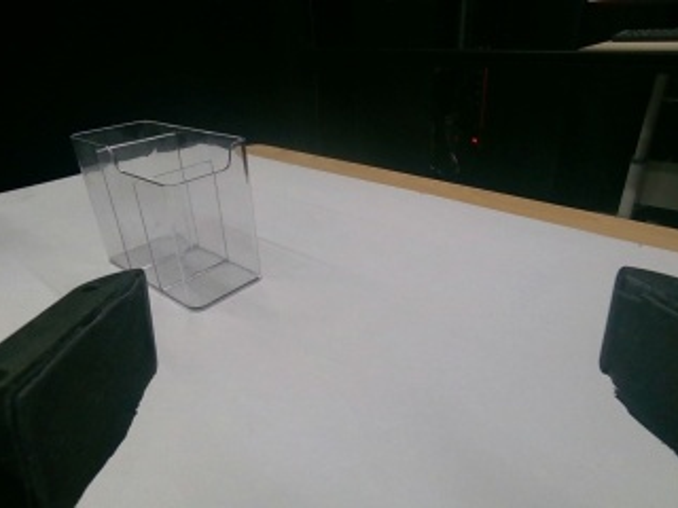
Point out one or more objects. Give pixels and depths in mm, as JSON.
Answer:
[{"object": "organizer", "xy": [172, 212], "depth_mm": 265}]

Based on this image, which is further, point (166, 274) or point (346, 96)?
point (346, 96)

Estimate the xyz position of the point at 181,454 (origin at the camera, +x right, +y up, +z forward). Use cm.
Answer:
(-6.9, -8.8, 20.0)

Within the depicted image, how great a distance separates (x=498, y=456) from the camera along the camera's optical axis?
0.192 m

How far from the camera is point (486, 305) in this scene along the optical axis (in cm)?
29.2

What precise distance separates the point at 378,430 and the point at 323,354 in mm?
61

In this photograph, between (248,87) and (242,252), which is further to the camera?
(248,87)

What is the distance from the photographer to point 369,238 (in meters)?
0.389

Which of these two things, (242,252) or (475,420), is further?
(242,252)

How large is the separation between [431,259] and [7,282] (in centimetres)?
32.4

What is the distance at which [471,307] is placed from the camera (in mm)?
292

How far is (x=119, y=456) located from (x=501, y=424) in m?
0.170

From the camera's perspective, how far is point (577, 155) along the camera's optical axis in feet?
5.298

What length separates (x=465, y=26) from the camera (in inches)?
75.65

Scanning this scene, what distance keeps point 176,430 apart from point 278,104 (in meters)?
1.492

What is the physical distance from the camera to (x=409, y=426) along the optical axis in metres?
0.208

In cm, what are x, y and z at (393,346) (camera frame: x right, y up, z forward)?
(3.0, -5.2, 26.0)

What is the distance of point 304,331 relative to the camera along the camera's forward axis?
0.910ft
